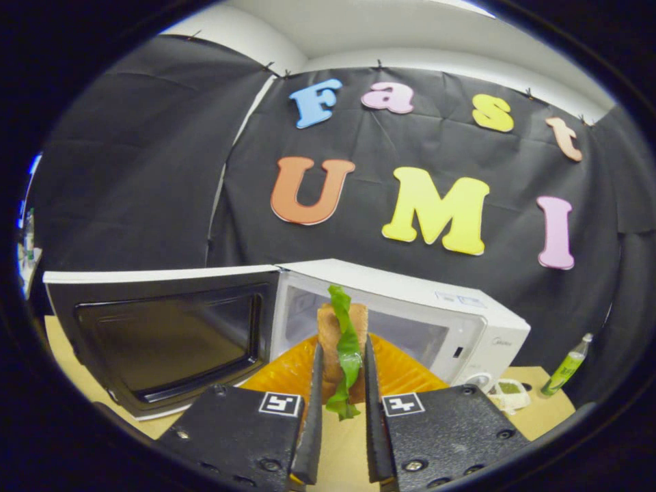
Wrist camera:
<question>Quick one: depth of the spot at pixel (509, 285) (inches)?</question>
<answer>20.0 in</answer>
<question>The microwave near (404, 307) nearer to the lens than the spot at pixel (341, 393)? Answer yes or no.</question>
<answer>no</answer>
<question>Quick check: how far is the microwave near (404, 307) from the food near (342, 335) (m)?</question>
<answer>0.191 m</answer>
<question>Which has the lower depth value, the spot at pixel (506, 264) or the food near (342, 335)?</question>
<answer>the food near (342, 335)</answer>
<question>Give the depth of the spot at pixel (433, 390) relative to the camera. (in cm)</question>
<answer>6.0 cm</answer>
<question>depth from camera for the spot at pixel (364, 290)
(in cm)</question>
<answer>30.0 cm</answer>
